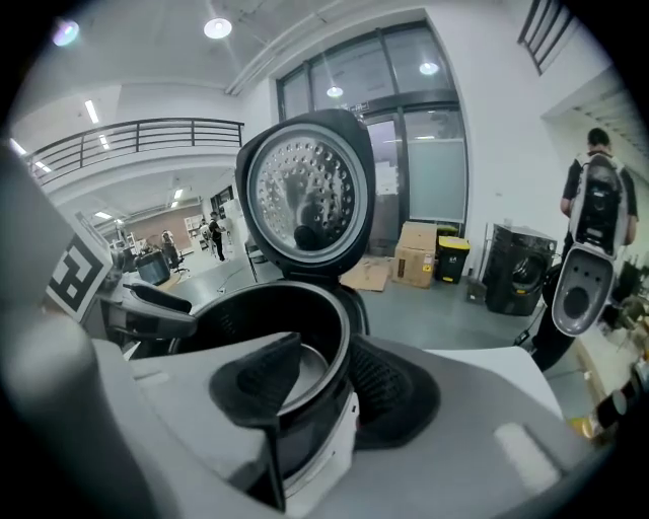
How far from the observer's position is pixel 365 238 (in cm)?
21.9

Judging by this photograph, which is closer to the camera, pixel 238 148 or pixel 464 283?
pixel 464 283

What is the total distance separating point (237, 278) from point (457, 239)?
3.52 meters

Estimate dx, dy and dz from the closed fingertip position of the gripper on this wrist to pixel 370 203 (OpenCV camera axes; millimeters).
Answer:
(67, -130, 90)

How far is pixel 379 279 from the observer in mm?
2008

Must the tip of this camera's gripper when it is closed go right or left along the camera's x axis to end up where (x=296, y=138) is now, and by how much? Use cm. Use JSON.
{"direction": "left", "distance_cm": 3.7}

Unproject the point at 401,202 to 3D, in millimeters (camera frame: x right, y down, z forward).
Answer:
(1199, -927, 2222)

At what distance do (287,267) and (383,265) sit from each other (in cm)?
231.8

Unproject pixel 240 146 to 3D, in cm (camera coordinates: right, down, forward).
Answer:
(-226.2, -301.7, 319.3)

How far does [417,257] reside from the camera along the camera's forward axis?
1.62m

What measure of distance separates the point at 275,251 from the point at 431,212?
256.3 cm

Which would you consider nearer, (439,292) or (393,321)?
(393,321)

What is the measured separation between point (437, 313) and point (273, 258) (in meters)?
1.64

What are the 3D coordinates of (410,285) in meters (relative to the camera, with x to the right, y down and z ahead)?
(1.056, 0.319, 1.769)

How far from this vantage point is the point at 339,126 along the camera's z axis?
158 millimetres

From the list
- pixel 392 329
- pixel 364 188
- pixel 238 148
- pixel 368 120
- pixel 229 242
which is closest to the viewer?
pixel 364 188

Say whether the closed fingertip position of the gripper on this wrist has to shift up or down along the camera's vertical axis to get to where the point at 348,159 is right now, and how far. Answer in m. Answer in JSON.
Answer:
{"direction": "up", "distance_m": 0.188}

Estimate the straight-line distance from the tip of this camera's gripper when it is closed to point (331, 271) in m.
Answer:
0.17

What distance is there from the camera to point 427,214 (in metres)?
2.09

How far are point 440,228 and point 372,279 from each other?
1.41 metres

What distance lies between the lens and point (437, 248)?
1.77m

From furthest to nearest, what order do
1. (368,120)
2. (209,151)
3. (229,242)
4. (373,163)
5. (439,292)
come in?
(229,242) > (209,151) > (368,120) > (439,292) > (373,163)

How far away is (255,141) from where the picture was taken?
0.21m

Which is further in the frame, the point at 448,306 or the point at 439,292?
the point at 439,292

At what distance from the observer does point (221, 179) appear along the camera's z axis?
4181 mm

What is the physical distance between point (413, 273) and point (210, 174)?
5385mm

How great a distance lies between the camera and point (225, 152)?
271.1 centimetres
